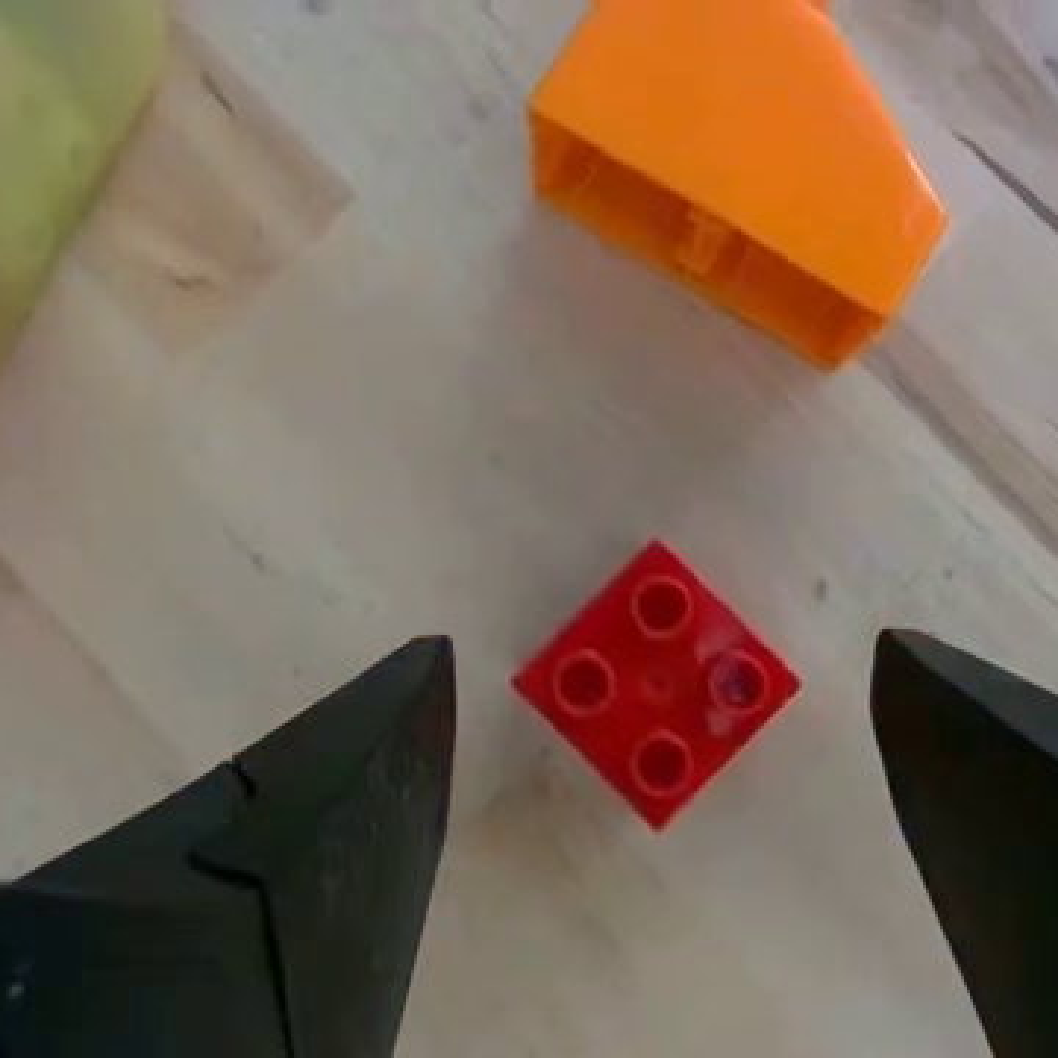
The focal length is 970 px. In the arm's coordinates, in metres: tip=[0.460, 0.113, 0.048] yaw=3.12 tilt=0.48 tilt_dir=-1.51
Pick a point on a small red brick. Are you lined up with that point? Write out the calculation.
Small red brick: at (659, 683)
Spot straight below the gripper: (677, 675)
Gap right in the picture ≈ -0.003 m
Gap up in the picture ≈ -0.001 m
Picture right, in the arm's axes = (cos(yaw), sin(yaw)) = (cos(3.12), sin(3.12)) = (-1.000, 0.022)
Picture up, in the arm's axes = (-sin(yaw), cos(yaw)) = (-0.022, -1.000)
Move = gap right × picture right + gap up × picture up = -0.003 × (-1.000, 0.022) + (-0.001) × (-0.022, -1.000) = (0.003, 0.001) m
Target = tip + move = (0.460, 0.113) + (0.003, 0.001) = (0.463, 0.114) m
Length of the move = √(0.003² + 0.001²) = 0.003 m
Lined up (within 0.02 m)? 0.003 < 0.02, so yes
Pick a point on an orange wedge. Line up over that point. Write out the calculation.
Orange wedge: at (745, 163)
Spot straight below the gripper: (677, 675)
Gap right in the picture ≈ 0.009 m
Gap up in the picture ≈ 0.075 m
Picture right, in the arm's axes = (cos(yaw), sin(yaw)) = (cos(3.12), sin(3.12)) = (-1.000, 0.022)
Picture up, in the arm's axes = (-sin(yaw), cos(yaw)) = (-0.022, -1.000)
Move = gap right × picture right + gap up × picture up = 0.009 × (-1.000, 0.022) + 0.075 × (-0.022, -1.000) = (-0.011, -0.075) m
Target = tip + move = (0.460, 0.113) + (-0.011, -0.075) = (0.449, 0.038) m
Length of the move = √((-0.011)² + (-0.075)²) = 0.076 m
Lined up before moving (within 0.02 m)? 0.076 ≥ 0.02, so no
